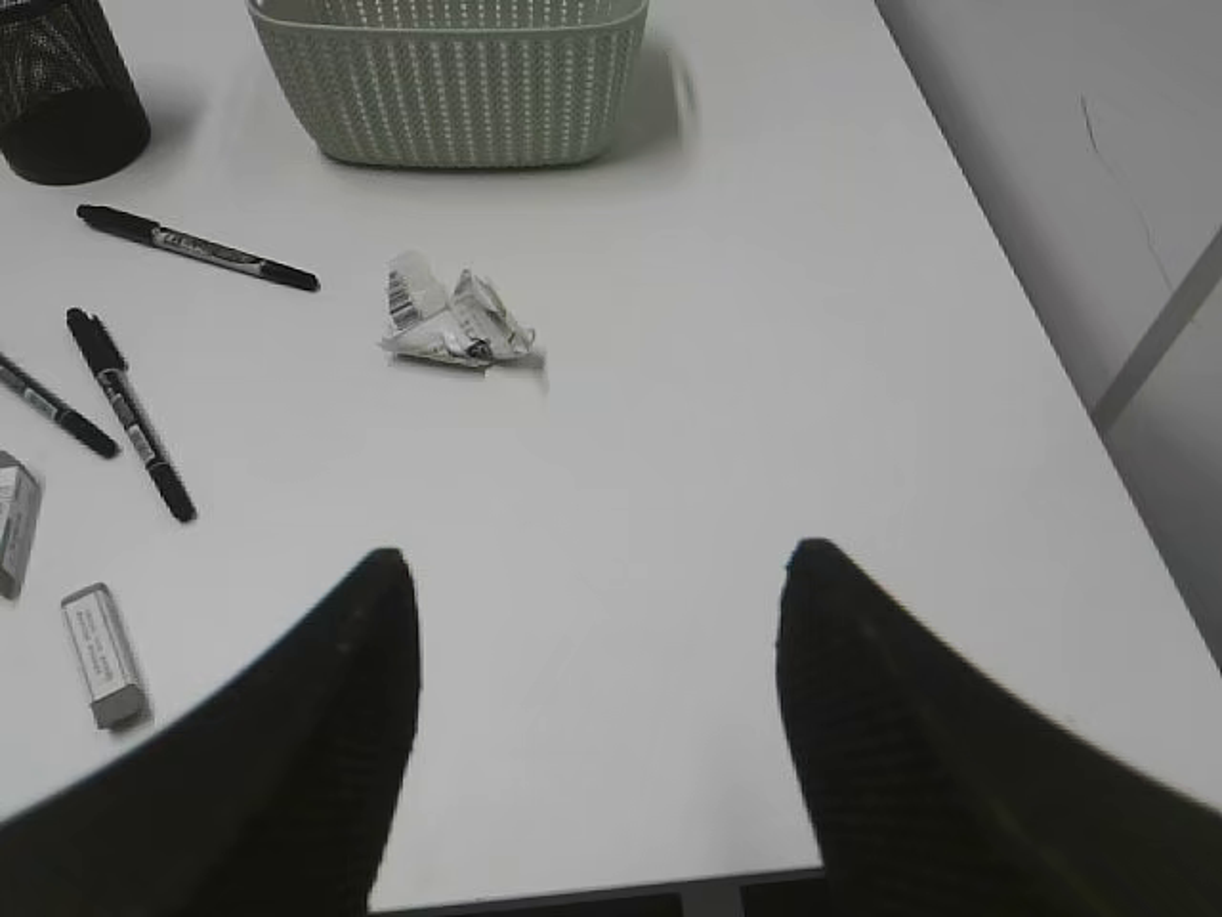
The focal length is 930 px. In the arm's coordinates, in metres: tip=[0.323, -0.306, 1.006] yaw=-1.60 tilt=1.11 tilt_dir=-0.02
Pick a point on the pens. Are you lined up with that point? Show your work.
Pens: pixel (197, 247)
Where the gripper would land, going straight down: below the image
Gap right in the image ≈ -0.201 m
Gap up in the image ≈ 0.310 m
Image right, in the arm's axes = (cos(yaw), sin(yaw)) = (cos(-1.60), sin(-1.60)) = (-0.029, -1.000)
Image up, in the arm's axes = (-sin(yaw), cos(yaw)) = (1.000, -0.029)
Move = gap right × image right + gap up × image up = -0.201 × (-0.029, -1.000) + 0.310 × (1.000, -0.029) = (0.316, 0.192) m
Goal = tip + move = (0.323, -0.306) + (0.316, 0.192) = (0.639, -0.114) m
Distance to move = √(0.316² + 0.192²) = 0.370 m
Lined up (within 0.02 m)? 0.370 ≥ 0.02, so no
